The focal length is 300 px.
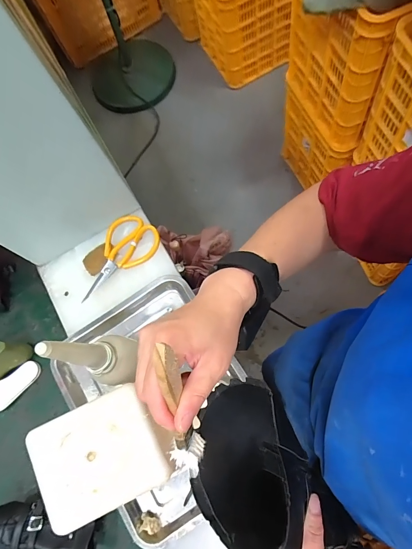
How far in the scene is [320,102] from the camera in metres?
1.21

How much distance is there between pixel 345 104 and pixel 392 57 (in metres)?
0.20

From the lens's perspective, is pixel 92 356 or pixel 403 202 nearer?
pixel 403 202

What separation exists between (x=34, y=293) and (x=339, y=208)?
68.2 cm

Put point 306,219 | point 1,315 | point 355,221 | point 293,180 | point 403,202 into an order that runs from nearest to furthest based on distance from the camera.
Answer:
1. point 403,202
2. point 355,221
3. point 306,219
4. point 1,315
5. point 293,180

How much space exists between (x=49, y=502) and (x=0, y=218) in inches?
18.94

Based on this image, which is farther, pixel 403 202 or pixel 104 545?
pixel 104 545

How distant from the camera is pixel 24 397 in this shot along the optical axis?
62.9 centimetres

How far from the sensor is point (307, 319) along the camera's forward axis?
1.30 metres

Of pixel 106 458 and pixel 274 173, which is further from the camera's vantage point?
pixel 274 173

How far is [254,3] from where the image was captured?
5.889 feet

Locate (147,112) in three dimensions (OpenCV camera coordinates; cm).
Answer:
(-27.8, -79.7, 190.2)

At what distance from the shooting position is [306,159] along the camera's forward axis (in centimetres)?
146.8

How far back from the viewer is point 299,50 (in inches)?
50.48

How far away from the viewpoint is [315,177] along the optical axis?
4.713 ft

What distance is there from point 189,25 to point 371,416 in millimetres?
2734

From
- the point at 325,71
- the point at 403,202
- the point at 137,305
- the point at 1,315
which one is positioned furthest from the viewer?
the point at 325,71

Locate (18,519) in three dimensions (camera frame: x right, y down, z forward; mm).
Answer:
(-321, 428, 485)

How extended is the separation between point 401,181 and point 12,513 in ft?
2.42

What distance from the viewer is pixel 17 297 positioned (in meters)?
0.74

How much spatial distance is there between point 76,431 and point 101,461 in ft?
0.16

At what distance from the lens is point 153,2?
93.42 inches

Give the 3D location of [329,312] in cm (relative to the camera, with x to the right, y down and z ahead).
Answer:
(55.5, 18.5, 127.4)
